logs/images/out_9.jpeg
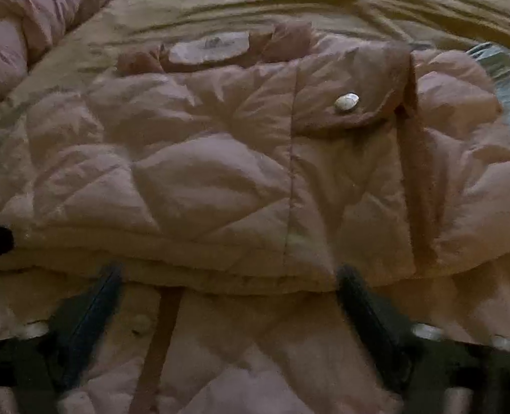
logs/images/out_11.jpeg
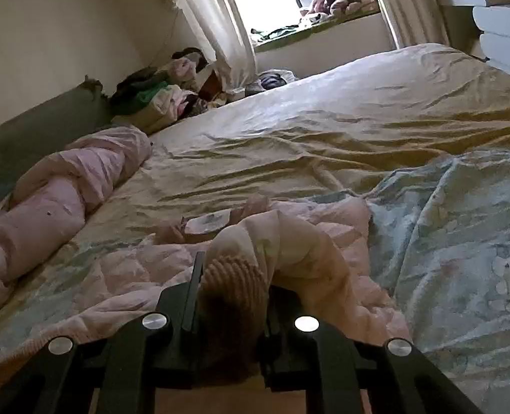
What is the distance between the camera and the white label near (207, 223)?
556mm
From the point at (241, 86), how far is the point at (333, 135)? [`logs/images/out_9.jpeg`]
76mm
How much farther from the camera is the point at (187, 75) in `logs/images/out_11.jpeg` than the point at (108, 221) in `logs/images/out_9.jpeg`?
1929mm
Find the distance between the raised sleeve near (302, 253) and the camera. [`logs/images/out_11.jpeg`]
106mm
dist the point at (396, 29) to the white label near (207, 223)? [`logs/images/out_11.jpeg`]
2362mm
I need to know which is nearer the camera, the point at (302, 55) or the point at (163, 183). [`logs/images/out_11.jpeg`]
the point at (163, 183)
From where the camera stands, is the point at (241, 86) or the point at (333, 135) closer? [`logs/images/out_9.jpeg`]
the point at (333, 135)
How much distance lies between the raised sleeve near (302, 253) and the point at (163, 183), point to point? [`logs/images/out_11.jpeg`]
970mm
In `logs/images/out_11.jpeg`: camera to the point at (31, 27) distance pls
1578mm
